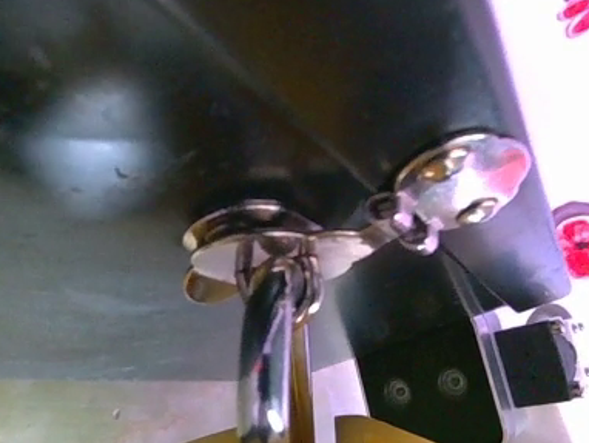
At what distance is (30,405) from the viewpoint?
144 millimetres

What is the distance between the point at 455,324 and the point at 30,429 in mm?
116

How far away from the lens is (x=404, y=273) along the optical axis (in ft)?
0.43

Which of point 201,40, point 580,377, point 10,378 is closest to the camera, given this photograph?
point 201,40

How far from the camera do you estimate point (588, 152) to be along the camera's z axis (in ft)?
2.16

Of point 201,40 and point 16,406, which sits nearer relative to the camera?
point 201,40

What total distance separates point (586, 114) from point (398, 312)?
605 millimetres

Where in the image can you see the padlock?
(269, 371)

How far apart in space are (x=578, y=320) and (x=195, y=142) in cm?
65.3

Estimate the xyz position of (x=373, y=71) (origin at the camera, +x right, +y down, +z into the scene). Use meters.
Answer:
(0.007, -0.014, 0.057)

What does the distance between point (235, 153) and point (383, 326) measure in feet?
0.36

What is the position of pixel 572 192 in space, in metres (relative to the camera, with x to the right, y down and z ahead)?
(0.303, -0.032, 0.658)

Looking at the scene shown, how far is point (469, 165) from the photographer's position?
2.79 inches

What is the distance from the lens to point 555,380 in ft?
0.55

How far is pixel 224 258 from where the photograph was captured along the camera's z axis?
2.94 inches

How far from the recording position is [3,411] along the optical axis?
138 mm

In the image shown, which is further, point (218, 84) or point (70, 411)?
point (70, 411)

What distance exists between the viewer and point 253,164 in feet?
0.22
